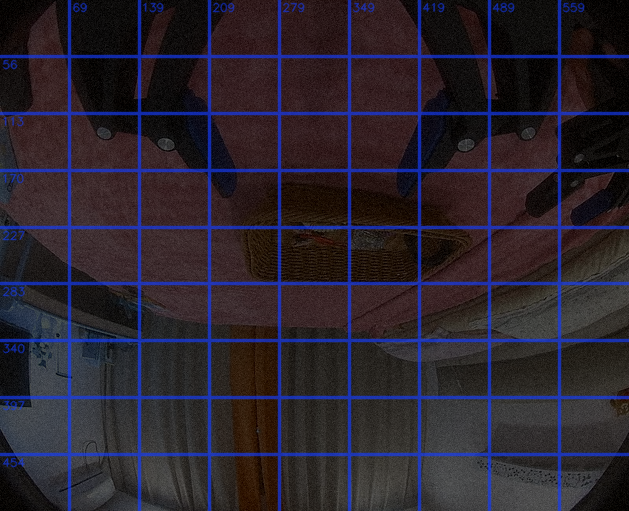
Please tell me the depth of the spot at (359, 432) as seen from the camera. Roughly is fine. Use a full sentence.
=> The estimated depth of the spot at (359, 432) from the camera is 1.7 m.
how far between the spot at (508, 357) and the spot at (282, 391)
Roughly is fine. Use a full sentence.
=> The segment joining the spot at (508, 357) and the spot at (282, 391) has a length of 1.6 m.
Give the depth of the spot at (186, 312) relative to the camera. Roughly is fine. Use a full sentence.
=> From where the picture was taken, the spot at (186, 312) is about 1.0 m away.
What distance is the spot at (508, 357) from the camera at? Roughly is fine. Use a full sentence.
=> The distance from the camera to the spot at (508, 357) comes out to 0.9 m.
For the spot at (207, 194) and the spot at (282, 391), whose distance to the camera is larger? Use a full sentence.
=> Of the pair the spot at (207, 194) and the spot at (282, 391), the one farther out is the spot at (282, 391).
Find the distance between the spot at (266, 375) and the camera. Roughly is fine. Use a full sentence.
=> The camera sees the spot at (266, 375) at a depth of 1.8 m.
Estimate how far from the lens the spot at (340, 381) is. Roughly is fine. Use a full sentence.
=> From the viewpoint of this photo, the spot at (340, 381) is 1.8 m away.
